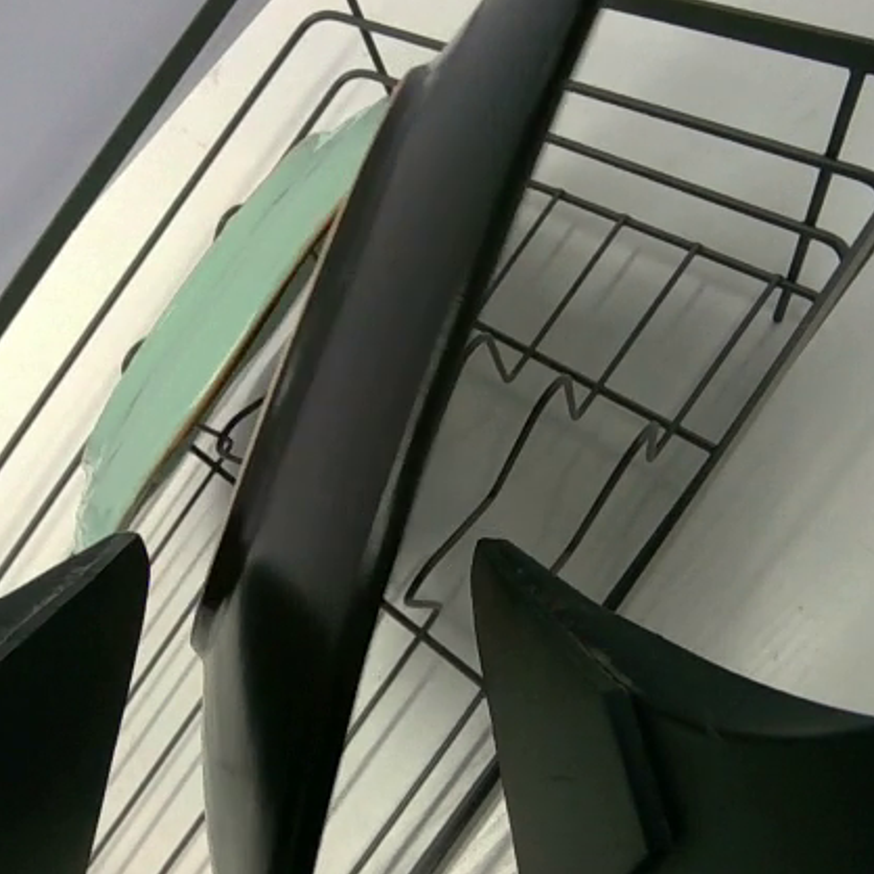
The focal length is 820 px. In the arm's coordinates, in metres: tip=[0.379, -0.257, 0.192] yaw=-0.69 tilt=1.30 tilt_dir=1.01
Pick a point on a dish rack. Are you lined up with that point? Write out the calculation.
Dish rack: at (688, 239)
Going straight down, the gripper lands at: (533, 671)
Error right in the picture ≈ 0.076 m
Error up in the picture ≈ 0.156 m
Picture right, in the arm's axes = (cos(yaw), sin(yaw)) = (cos(-0.69), sin(-0.69)) = (0.771, -0.637)
Picture up, in the arm's axes = (-sin(yaw), cos(yaw)) = (0.637, 0.771)
Move = error right · picture right + error up · picture up = 0.076 · (0.771, -0.637) + 0.156 · (0.637, 0.771) = (0.158, 0.072) m
Target = tip + move = (0.379, -0.257) + (0.158, 0.072) = (0.537, -0.185) m
Length of the move = √(0.158² + 0.072²) = 0.174 m
Lined up (within 0.02 m)? 0.174 ≥ 0.02, so no
